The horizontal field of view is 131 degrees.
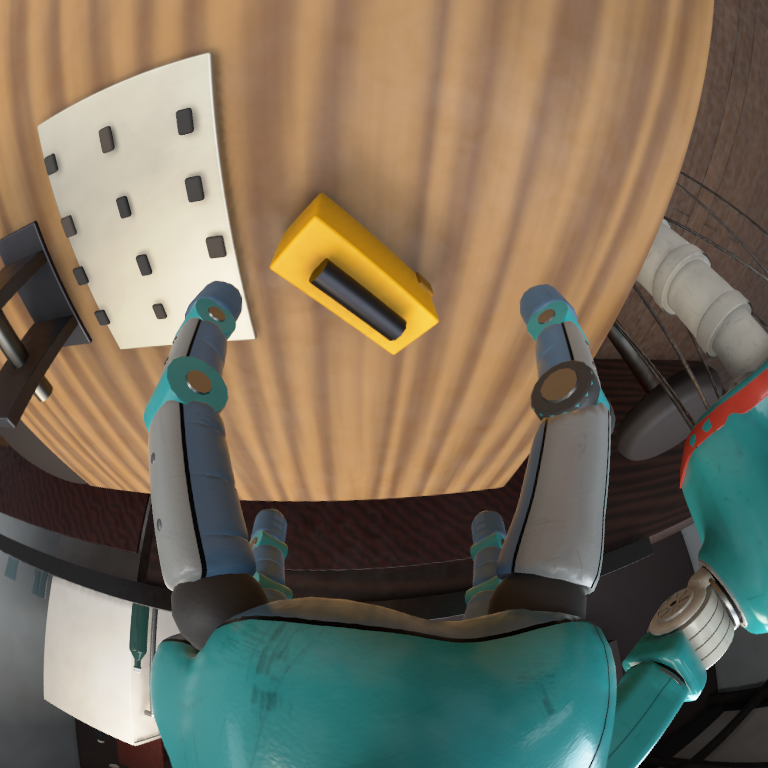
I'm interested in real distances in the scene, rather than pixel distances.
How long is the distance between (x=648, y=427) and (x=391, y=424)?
2.407ft

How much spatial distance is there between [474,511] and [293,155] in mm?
1048

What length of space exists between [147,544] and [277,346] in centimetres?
189.1

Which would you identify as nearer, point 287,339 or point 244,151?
point 244,151

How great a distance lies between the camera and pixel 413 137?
0.511ft

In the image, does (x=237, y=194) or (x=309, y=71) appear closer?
(x=309, y=71)

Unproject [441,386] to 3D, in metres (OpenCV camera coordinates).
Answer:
(0.056, 0.002, 0.323)

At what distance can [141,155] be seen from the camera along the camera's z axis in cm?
13.1

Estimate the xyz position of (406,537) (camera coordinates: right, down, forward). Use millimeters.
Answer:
(67, 457, 929)

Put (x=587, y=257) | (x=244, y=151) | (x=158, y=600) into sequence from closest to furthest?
(x=244, y=151) → (x=587, y=257) → (x=158, y=600)

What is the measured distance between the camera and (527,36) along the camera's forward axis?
103 millimetres

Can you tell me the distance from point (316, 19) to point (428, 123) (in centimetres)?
9.0

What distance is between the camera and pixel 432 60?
120mm

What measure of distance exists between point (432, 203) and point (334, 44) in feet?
0.381

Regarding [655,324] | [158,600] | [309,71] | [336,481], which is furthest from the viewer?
[655,324]

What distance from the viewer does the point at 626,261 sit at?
0.221m

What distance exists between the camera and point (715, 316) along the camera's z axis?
0.330 meters

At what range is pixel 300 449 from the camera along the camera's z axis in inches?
15.32

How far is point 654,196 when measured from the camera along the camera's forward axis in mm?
174

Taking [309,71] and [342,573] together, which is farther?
[342,573]

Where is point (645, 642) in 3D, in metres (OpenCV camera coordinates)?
(0.296, 0.292, 0.215)

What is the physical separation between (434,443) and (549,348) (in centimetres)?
34.1

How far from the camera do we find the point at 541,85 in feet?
0.414
